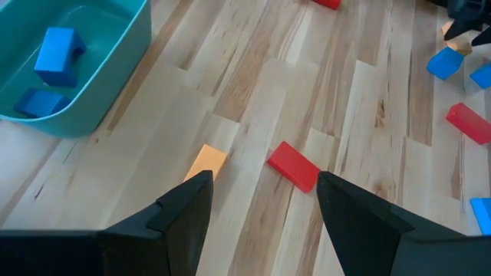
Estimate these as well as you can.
If the photo were flipped upside down, which of the blue bar block @ (64, 45) or the orange block @ (210, 159) would end up nearer the bottom edge?
the blue bar block
If the robot grabbed the red block @ (287, 160) when it meant to grab the blue bar block @ (64, 45), did it err to the left or right?
right
Measuring each object's horizontal distance from the right edge of the image, which is farther, the red block @ (287, 160) or the orange block @ (210, 159)?
the orange block
Which way should the teal bin @ (111, 22) slide to get closer to the centre of the photo, left or right?
right
If columns are counted from the image's left edge, is the blue bar block @ (64, 45)'s column number minus the orange block @ (210, 159)'s negative or positive?
negative
